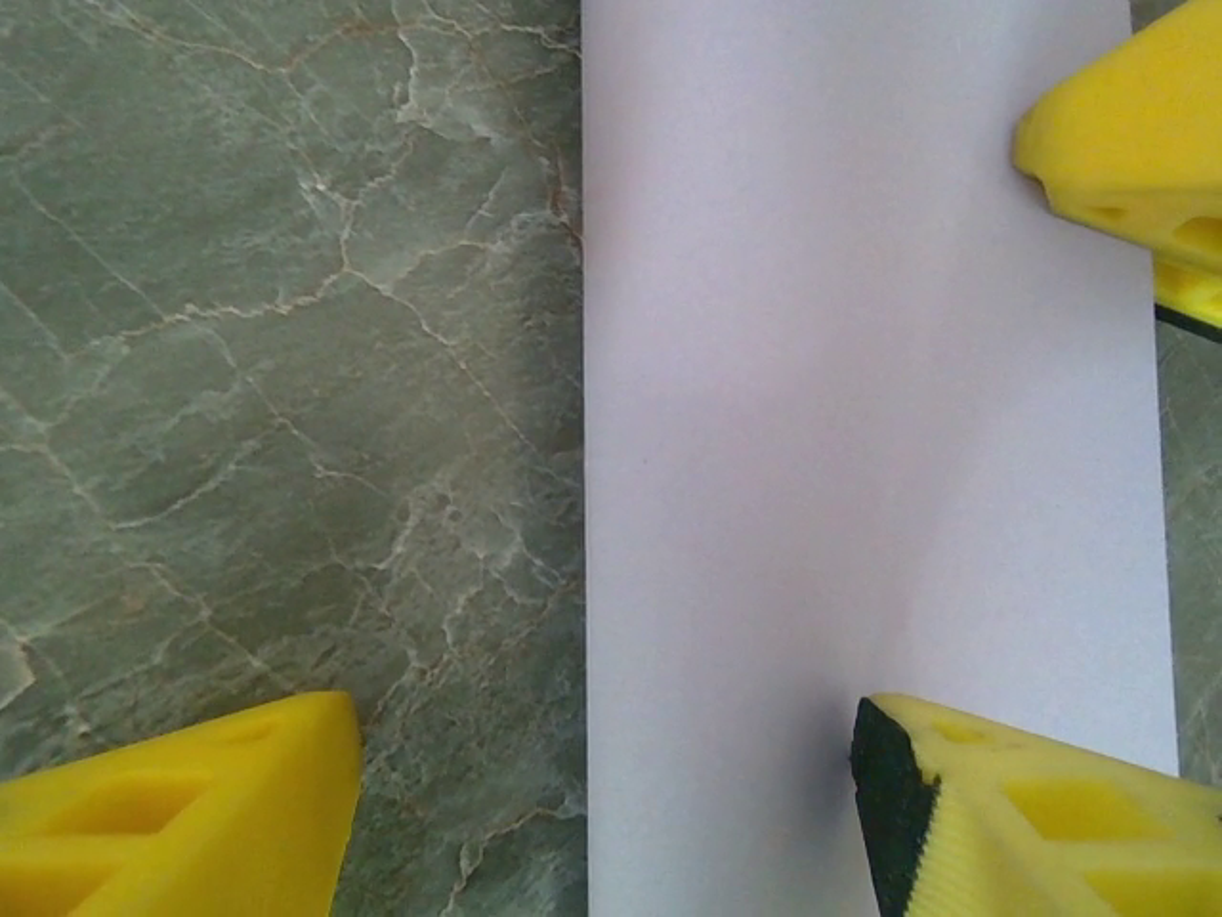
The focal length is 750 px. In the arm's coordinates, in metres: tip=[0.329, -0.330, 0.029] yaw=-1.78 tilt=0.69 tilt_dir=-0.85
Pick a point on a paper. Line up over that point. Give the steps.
Paper: at (871, 411)
Going straight down, the gripper lands at: (574, 716)
Error right in the picture ≈ 0.046 m
Error up in the picture ≈ 0.043 m
Picture right, in the arm's axes = (cos(yaw), sin(yaw)) = (cos(-1.78), sin(-1.78)) = (-0.208, -0.978)
Picture up, in the arm's axes = (-sin(yaw), cos(yaw)) = (0.978, -0.208)
Move = error right · picture right + error up · picture up = 0.046 · (-0.208, -0.978) + 0.043 · (0.978, -0.208) = (0.032, -0.054) m
Target = tip + move = (0.329, -0.330) + (0.032, -0.054) = (0.361, -0.384) m
Distance to move = √(0.032² + (-0.054)²) = 0.063 m
Already lined up (within 0.02 m)? 0.063 ≥ 0.02, so no
